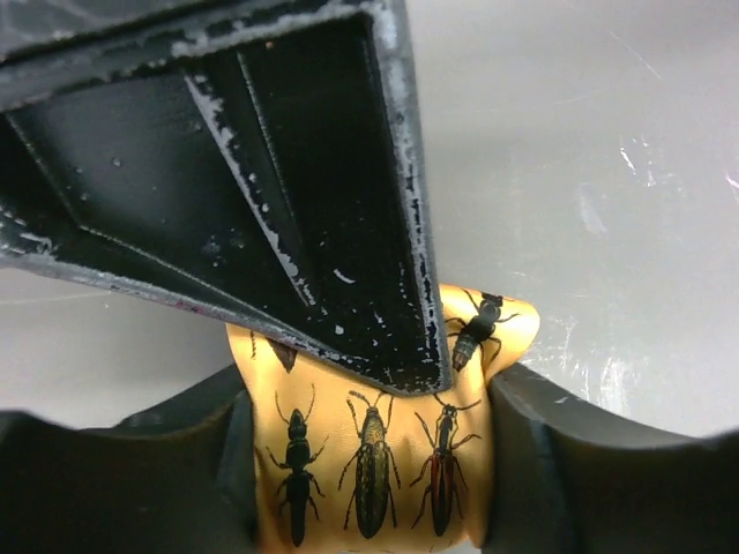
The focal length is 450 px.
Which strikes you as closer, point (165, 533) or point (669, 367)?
point (165, 533)

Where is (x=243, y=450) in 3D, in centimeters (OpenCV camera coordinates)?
(-2.6, 3.3, 8.7)

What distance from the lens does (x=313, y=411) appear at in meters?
0.097

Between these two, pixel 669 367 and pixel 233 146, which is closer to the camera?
pixel 233 146

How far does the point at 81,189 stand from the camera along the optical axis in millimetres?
64

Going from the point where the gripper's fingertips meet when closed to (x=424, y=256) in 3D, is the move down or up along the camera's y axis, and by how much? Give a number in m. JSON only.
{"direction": "up", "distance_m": 0.023}

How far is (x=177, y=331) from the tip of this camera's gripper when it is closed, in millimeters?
71

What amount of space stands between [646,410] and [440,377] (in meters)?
0.091

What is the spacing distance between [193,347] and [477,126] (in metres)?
0.126

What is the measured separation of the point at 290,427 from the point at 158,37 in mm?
75

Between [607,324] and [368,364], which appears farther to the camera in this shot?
[607,324]

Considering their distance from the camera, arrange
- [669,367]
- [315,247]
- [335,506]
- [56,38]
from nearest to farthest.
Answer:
1. [56,38]
2. [315,247]
3. [335,506]
4. [669,367]

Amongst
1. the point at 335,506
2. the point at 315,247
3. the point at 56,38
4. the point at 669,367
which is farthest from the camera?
the point at 669,367

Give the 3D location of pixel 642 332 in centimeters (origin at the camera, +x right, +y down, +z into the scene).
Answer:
(8.8, 1.8, 14.7)

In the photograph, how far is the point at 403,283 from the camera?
81mm

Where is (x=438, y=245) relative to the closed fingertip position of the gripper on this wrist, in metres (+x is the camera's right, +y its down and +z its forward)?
(0.020, -0.030, 0.005)

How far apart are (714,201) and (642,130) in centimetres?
3.3

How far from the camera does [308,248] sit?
75mm

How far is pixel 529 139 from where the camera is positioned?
0.155m

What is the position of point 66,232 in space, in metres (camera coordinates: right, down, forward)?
(-0.046, -0.007, 0.066)

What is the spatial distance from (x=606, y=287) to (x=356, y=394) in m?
0.098

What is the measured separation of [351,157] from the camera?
64 millimetres

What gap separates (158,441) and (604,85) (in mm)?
170

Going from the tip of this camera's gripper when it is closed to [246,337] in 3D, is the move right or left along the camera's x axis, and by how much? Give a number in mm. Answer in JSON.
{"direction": "left", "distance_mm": 29}

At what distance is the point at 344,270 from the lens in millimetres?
79

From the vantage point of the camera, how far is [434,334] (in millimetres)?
89

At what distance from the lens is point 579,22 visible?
6.24 inches
